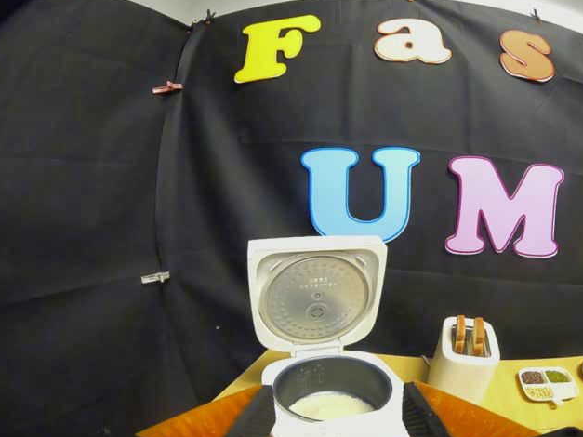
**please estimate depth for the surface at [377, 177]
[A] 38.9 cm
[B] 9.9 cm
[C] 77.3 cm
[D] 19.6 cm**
[C] 77.3 cm

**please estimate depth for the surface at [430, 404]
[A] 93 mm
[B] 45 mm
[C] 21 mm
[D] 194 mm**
[A] 93 mm

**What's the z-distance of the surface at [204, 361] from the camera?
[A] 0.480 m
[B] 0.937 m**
[B] 0.937 m

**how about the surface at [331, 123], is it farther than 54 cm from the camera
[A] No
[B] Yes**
[B] Yes

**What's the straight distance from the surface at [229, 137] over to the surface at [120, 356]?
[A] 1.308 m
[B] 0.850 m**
[B] 0.850 m

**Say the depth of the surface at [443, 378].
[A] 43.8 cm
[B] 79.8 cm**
[A] 43.8 cm

